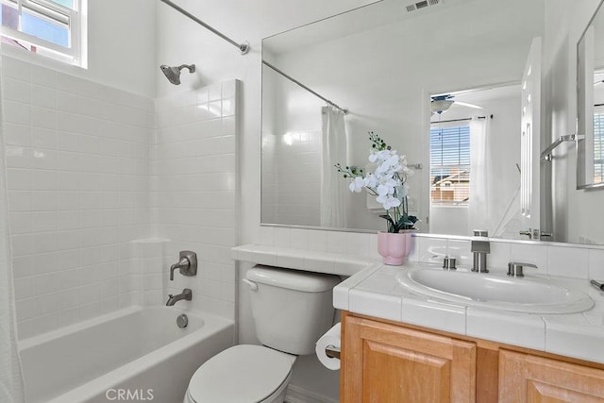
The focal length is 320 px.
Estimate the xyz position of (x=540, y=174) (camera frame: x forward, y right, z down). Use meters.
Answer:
(1.18, 0.89, -0.10)

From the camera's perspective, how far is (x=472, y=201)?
1.28 m

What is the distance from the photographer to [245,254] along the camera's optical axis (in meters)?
1.66

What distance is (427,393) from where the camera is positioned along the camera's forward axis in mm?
787

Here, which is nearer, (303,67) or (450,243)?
(450,243)

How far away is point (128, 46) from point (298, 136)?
4.49 ft

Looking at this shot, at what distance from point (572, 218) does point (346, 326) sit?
89cm

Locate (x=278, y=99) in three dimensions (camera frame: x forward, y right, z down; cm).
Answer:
(177, -13, -57)

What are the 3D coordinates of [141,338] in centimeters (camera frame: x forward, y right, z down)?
(200, -102, 87)

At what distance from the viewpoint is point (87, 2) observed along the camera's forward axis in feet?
6.25

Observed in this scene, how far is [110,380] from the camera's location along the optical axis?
4.03 feet

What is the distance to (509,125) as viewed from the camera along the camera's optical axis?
1.22 meters

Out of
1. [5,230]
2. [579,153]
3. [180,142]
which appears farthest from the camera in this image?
[180,142]

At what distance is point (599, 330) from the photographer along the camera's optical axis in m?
0.63

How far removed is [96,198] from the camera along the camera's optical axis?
192cm

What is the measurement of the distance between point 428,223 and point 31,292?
200 centimetres

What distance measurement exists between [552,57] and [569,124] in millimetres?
265

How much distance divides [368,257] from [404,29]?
105 cm

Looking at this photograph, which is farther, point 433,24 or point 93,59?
point 93,59

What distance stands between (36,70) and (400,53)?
185cm

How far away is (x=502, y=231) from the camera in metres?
1.23

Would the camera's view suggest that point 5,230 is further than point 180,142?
No

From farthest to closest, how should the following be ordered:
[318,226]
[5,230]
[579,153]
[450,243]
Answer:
[318,226], [450,243], [579,153], [5,230]
